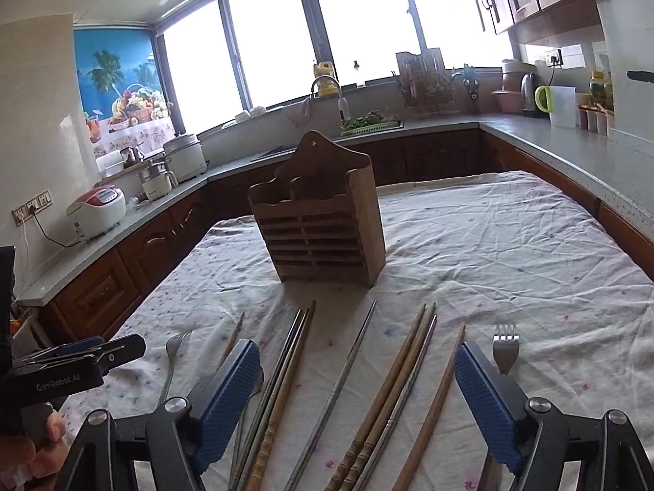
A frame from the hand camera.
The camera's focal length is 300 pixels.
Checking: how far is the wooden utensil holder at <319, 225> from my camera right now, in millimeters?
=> 344 millimeters
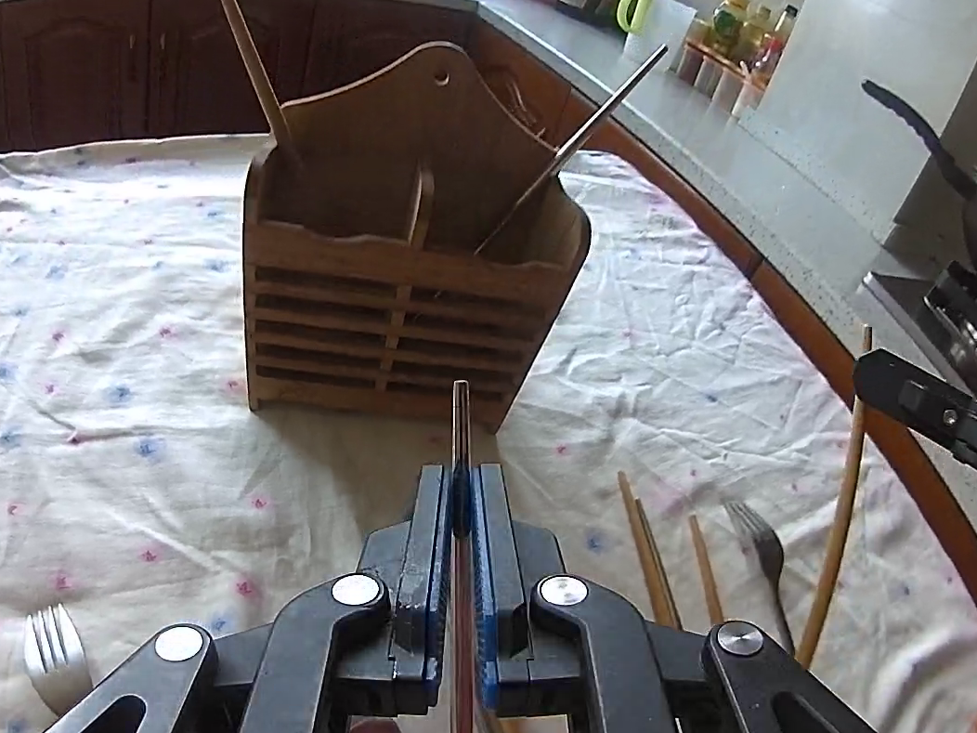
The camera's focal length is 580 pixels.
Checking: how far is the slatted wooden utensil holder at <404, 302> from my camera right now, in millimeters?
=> 253 millimeters
